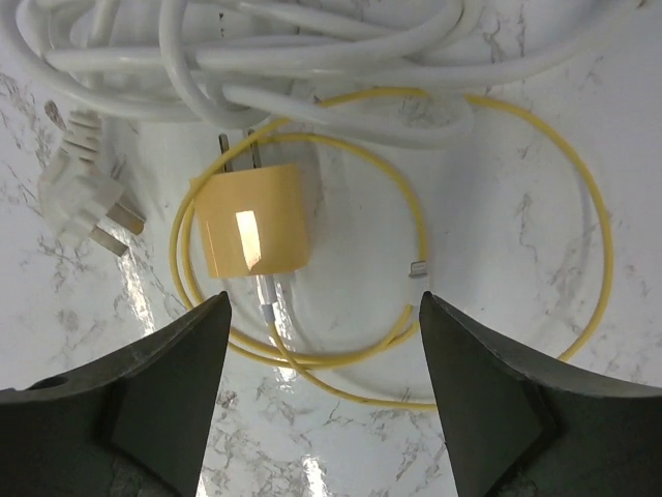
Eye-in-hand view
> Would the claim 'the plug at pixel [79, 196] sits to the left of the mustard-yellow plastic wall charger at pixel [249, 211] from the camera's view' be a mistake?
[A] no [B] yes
A
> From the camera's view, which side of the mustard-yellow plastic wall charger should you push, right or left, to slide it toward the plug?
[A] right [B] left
A
